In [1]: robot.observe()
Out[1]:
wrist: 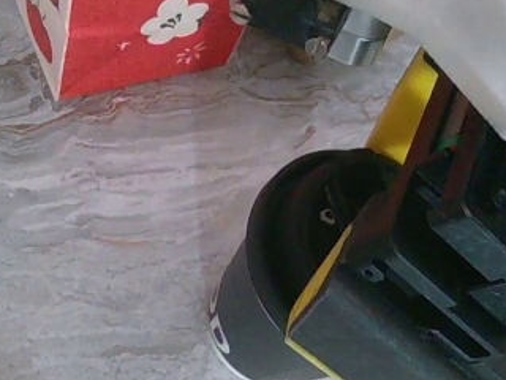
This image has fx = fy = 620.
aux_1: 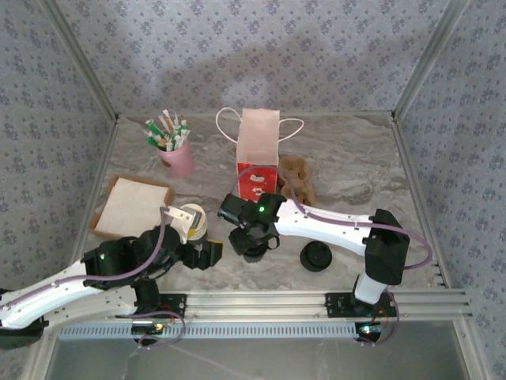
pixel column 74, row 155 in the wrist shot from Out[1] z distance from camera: 331 millimetres
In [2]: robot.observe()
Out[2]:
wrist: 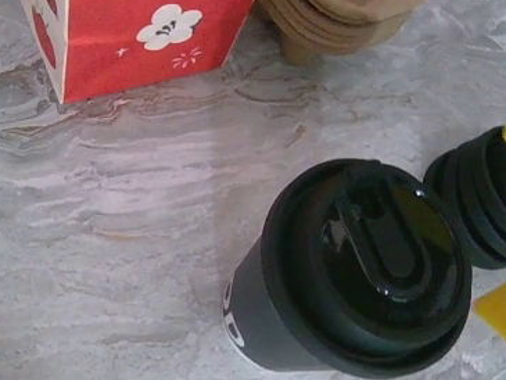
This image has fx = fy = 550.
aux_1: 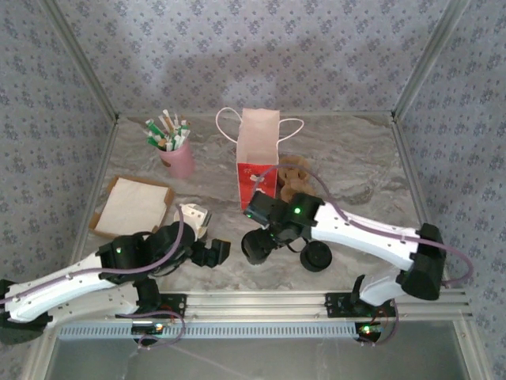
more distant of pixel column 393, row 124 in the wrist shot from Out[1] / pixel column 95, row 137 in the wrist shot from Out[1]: Pixel column 95, row 137 in the wrist shot from Out[1]
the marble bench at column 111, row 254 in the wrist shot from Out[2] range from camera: 293 millimetres
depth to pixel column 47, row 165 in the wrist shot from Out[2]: 300 millimetres
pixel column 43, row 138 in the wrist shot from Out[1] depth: 329 millimetres
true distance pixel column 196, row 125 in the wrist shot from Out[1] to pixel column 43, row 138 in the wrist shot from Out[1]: 88 millimetres
